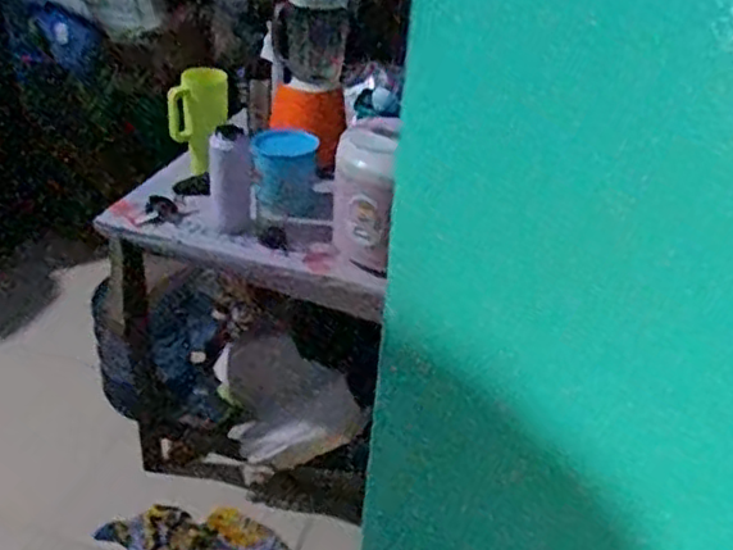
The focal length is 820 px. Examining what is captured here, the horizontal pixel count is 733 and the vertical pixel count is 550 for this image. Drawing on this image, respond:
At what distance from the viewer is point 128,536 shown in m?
1.83

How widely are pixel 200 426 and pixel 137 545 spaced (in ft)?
1.18

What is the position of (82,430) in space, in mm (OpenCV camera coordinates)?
(-740, 402, 2058)

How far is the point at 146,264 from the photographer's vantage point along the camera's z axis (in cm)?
186.9

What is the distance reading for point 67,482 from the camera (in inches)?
80.21

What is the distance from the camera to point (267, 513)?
1.98m

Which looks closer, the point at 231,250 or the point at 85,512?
the point at 231,250

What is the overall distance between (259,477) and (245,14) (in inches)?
49.90

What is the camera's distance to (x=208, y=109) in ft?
6.07

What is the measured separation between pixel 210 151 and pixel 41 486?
102.0 cm

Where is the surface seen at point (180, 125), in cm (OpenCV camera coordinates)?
(-42.0, -33.2, 182.4)

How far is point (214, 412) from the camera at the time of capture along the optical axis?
206.3 centimetres

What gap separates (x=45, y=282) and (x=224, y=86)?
0.91 m

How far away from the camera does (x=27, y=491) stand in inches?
79.27

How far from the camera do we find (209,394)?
81.28 inches

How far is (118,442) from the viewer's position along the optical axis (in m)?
2.05

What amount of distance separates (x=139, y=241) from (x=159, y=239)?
63 mm

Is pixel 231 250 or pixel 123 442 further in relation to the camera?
pixel 123 442

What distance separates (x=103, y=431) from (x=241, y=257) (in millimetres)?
658

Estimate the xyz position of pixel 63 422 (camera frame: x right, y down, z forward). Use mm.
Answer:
(-796, 385, 2071)
